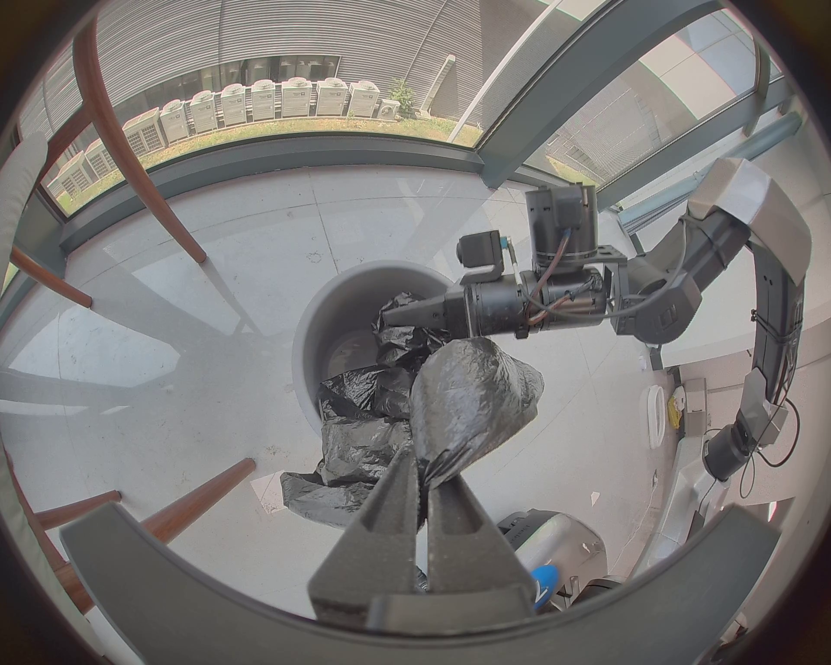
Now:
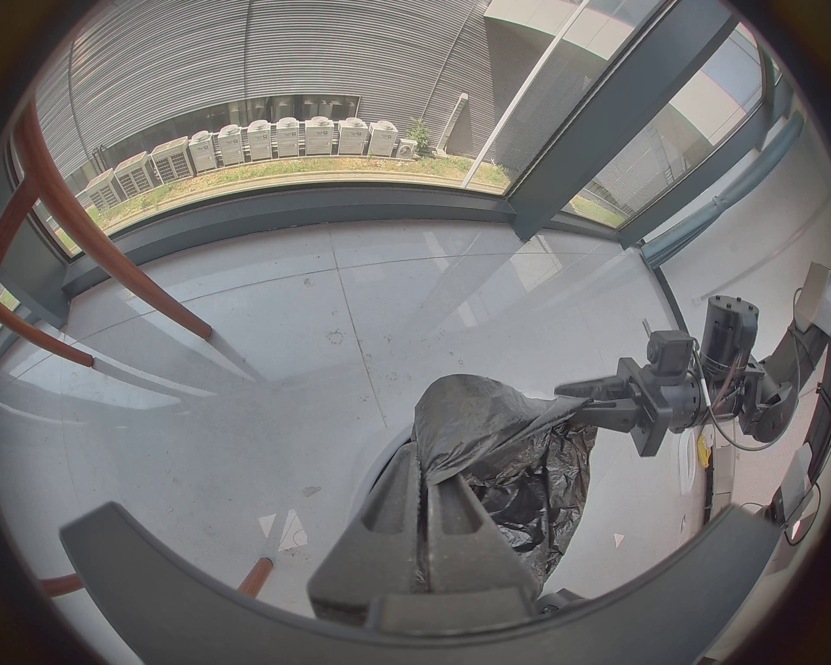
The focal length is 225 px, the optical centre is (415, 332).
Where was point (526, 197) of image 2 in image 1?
[493, 148]
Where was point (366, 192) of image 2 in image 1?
[343, 140]
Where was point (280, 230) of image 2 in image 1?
[265, 174]
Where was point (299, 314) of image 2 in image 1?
[283, 240]
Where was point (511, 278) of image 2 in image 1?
[477, 219]
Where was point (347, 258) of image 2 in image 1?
[325, 195]
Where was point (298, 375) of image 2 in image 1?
[282, 288]
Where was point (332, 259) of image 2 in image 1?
[312, 196]
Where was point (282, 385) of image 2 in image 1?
[267, 297]
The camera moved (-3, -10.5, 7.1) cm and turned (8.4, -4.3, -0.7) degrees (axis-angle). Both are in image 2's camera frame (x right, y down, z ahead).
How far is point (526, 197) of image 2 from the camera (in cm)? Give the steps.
Match in image 1: (493, 148)
Lens distortion: too large to triangulate
Depth by eye ~ 66.6 cm
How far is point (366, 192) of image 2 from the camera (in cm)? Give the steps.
Match in image 1: (343, 140)
Lens distortion: too large to triangulate
Depth by eye ~ 50.8 cm
